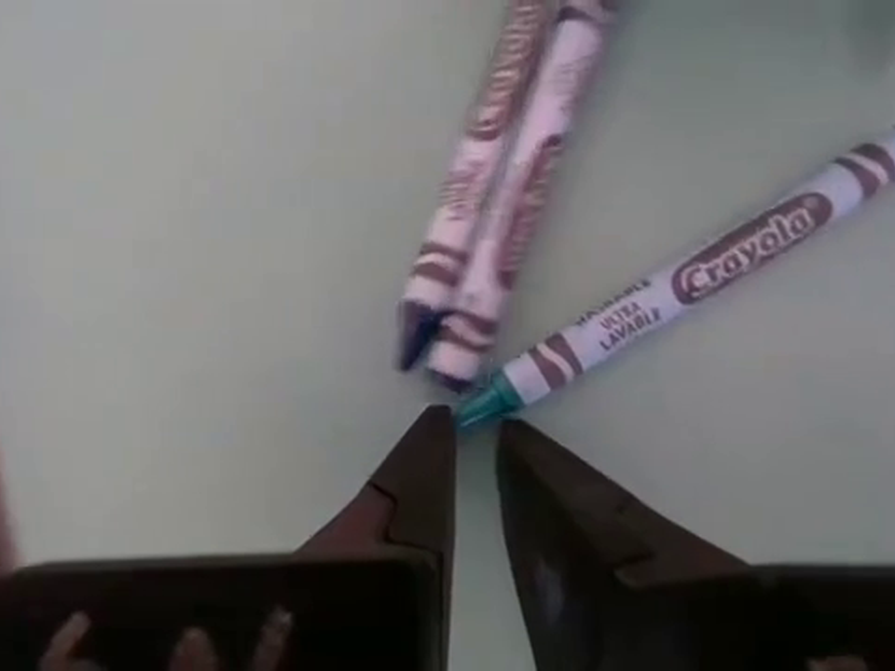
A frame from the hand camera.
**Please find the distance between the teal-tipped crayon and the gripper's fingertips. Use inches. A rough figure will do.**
2

